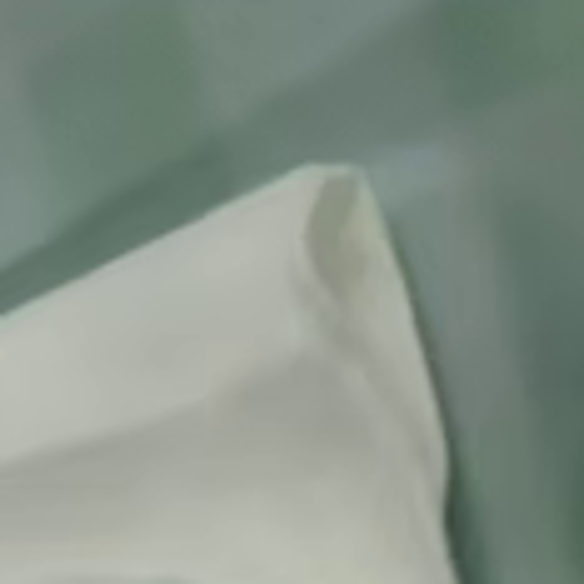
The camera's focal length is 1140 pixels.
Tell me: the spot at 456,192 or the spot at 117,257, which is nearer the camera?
The spot at 456,192.
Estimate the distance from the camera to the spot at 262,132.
Approximately 187 mm.
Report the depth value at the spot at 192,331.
Approximately 189 mm.
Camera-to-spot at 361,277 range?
Approximately 178 mm.
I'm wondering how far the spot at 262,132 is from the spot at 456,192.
Approximately 35 mm.
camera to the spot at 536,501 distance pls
Approximately 170 mm.
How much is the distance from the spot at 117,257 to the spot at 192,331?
Approximately 29 mm.
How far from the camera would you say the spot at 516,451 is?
Approximately 170 mm.
